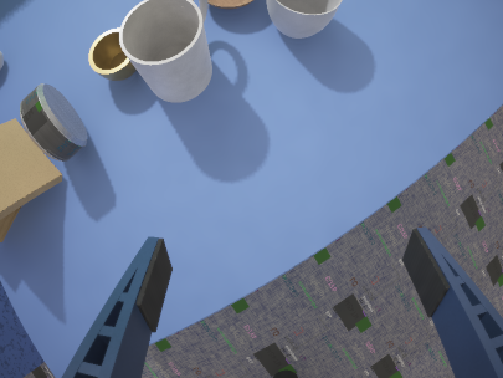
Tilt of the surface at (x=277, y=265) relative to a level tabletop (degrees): 0
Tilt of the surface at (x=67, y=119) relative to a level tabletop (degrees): 90
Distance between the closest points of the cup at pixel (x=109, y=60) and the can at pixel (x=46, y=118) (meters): 0.049
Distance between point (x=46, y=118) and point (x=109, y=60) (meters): 0.121
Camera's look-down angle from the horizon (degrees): 86
